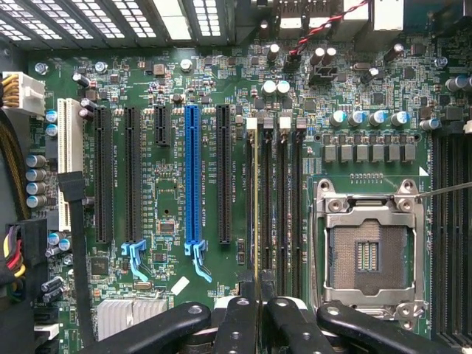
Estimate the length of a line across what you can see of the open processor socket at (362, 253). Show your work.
Real size ≈ 6.7 cm
Opposite edges: (324, 255), (423, 252)
Size in pixels = sqrt((423 - 324)^2 + (255 - 252)^2) = 99 px
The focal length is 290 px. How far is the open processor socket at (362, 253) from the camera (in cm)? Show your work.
Depth = focal length * real size / size in pixels = 290 * 6.7 / 99 = 19.6 cm
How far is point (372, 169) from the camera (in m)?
0.196
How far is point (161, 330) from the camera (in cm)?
8.8
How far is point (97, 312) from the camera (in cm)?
19.2
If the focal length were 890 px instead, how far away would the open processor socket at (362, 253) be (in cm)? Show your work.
Depth = focal length * real size / size in pixels = 890 * 6.7 / 99 = 60.2 cm
